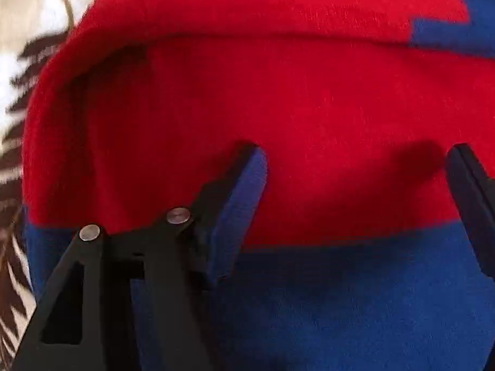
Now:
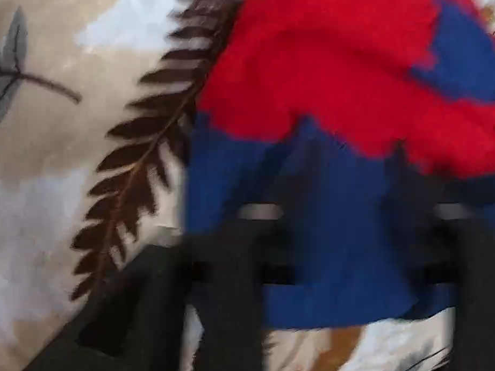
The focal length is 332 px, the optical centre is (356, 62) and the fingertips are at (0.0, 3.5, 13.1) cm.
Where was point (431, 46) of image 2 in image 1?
out of view
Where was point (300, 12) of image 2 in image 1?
[146, 3]
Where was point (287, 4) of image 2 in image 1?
[121, 1]
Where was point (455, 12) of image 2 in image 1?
out of view
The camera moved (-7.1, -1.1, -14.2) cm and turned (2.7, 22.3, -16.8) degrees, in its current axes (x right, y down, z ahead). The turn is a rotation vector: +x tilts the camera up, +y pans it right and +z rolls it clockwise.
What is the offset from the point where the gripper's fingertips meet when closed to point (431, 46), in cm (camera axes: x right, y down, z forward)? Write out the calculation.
Same point in image 1: out of view, so can't triangulate
Depth by eye ≈ 30.6 cm
Right of the camera ≈ 7.1 cm
Down from the camera ≈ -1.5 cm
From the fingertips = (right, down, depth) - fingertips = (7.1, -1.5, 30.6) - (0.0, 3.5, 13.1) = (7.1, -5.0, 17.5) cm
Would closing now pinch that exact spot? no
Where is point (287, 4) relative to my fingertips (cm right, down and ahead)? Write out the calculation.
Same point in image 1: (121, 1)
Lens distortion: too large to triangulate
Depth by eye ≈ 20.4 cm
Right of the camera = (x - centre x) · depth / focal length = (287 - 356) · 20.4 / 332 = -4.2 cm
Down from the camera = (y - centre y) · depth / focal length = (4 - 62) · 20.4 / 332 = -3.6 cm
From the fingertips = (right, down, depth) - fingertips = (-4.2, -3.6, 20.4) - (0.0, 3.5, 13.1) = (-4.2, -7.1, 7.3) cm
Would closing now pinch that exact spot? no
